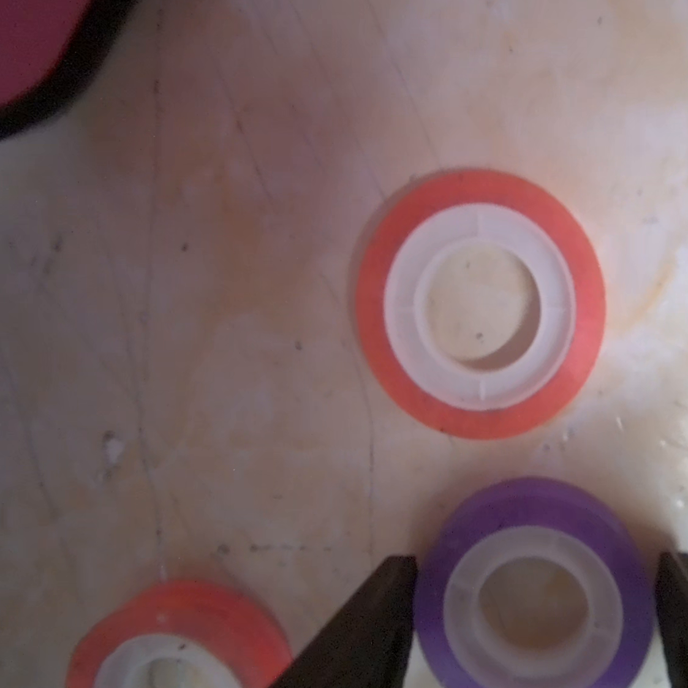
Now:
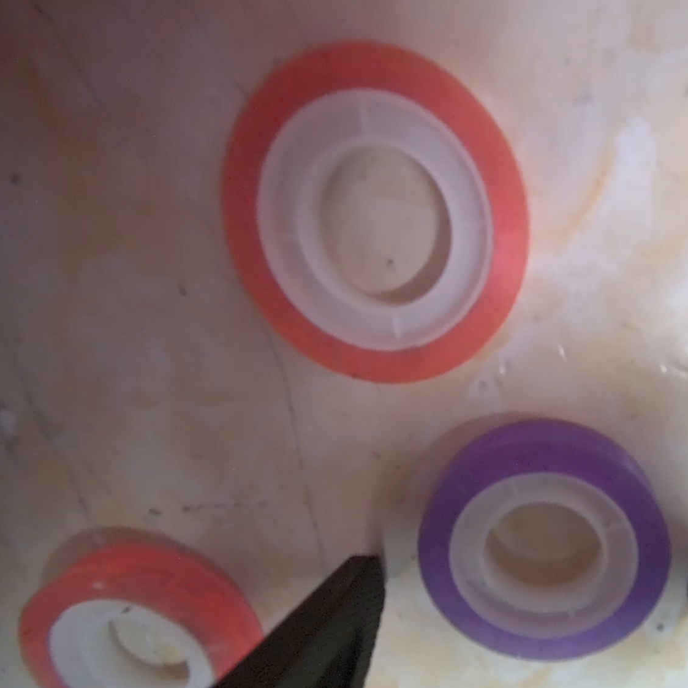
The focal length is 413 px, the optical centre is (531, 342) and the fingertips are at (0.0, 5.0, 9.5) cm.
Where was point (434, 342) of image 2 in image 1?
[514, 405]
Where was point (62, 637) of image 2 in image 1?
[108, 674]
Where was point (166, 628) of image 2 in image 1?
[215, 670]
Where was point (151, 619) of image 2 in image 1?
[203, 659]
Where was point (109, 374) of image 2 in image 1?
[217, 413]
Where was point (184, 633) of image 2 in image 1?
[230, 677]
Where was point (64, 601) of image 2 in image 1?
[125, 632]
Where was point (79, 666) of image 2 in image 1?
out of view
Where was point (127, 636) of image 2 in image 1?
[161, 683]
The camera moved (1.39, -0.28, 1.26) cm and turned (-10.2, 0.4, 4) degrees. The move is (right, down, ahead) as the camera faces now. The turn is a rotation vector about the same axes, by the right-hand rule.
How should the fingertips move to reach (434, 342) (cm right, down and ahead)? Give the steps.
Same point in image 1: (514, 405)
Lens distortion: small
Corrected for the turn = (514, 405) rotated by (10.2, -0.4, -4) degrees = (513, 332)
Shift in x = 513 - 434 = 79 px
Pixels from centre = 513 - 531 = -18 px
Depth = (focal length · move right - pixels from centre · move ahead) / shift = (413 · 1.39 - (-18) · 1.26) / 79 = (574.07 - (-22.68)) / 79 = 596.75 / 79 = 7.6 cm
Right of the camera = (x - centre x) · depth / focal length = (434 - 531) · 7.6 / 413 = -1.8 cm
Down from the camera = (y - centre y) · depth / focal length = (342 - 342) · 7.6 / 413 = 0.0 cm
From the fingertips = (right, down, depth) - fingertips = (-1.8, 0.0, 7.6) - (0.0, 5.0, 9.5) = (-1.8, -5.0, -1.9) cm
Between the fingers? no
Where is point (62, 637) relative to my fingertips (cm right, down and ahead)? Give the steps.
Same point in image 1: (108, 674)
Lens distortion: small
Corrected for the turn = (108, 674) rotated by (10.2, -0.4, -4) degrees = (172, 593)
Shift in x = 172 - 62 = 110 px
Pixels from centre = 172 - 531 = -359 px
Depth = (focal length · move right - pixels from centre · move ahead) / shift = (413 · 1.39 - (-359) · 1.26) / 110 = (574.07 - (-452.34)) / 110 = 1026.41 / 110 = 9.3 cm
Right of the camera ≈ -10.6 cm
Down from the camera ≈ 6.3 cm
From the fingertips = (right, down, depth) - fingertips = (-10.6, 6.3, 9.3) - (0.0, 5.0, 9.5) = (-10.6, 1.3, -0.2) cm
Between the fingers? no
